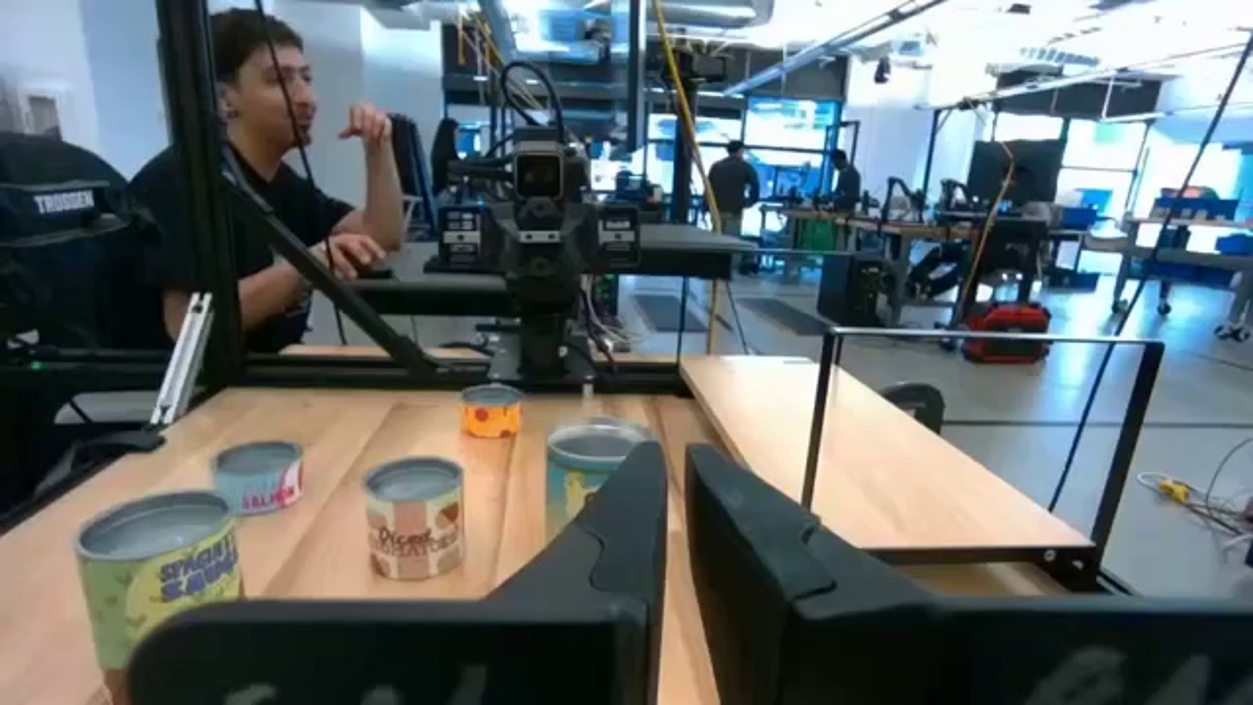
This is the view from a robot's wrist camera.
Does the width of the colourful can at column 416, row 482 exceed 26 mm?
yes

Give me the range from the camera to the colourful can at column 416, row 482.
414 mm

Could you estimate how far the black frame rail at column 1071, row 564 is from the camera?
400 mm

